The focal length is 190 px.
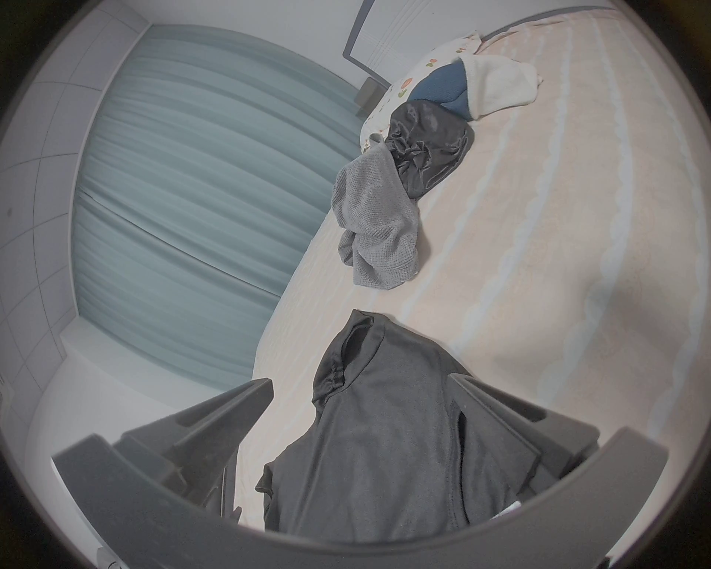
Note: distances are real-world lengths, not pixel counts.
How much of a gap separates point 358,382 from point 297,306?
506 millimetres

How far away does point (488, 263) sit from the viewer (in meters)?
0.149

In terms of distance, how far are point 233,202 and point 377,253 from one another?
138.6 centimetres

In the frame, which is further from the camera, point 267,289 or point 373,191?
point 267,289

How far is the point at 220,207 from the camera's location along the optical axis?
113.4 cm

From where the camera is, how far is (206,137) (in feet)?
2.928

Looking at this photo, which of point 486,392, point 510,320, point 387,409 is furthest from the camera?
point 387,409

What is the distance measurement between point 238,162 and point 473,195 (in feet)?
4.766

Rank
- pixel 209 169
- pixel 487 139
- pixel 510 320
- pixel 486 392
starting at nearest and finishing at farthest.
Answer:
pixel 486 392
pixel 510 320
pixel 487 139
pixel 209 169

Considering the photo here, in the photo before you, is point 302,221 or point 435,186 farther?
point 302,221

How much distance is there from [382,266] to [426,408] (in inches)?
5.97

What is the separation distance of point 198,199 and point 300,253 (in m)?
0.876

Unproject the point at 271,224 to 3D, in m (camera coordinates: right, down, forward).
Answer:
(-0.606, -0.435, 1.286)

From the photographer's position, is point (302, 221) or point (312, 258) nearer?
point (312, 258)

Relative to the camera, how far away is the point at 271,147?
1.059 metres

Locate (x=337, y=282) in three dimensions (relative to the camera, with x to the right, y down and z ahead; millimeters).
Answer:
(-40, -6, 438)

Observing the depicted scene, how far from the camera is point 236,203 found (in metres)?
1.157

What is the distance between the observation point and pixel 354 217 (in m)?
0.244

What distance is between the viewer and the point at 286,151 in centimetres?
109.7

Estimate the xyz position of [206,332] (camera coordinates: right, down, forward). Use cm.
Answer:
(-140.5, 45.0, 151.0)

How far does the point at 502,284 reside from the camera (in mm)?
131

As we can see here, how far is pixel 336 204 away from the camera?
299 millimetres

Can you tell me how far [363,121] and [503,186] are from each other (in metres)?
1.530
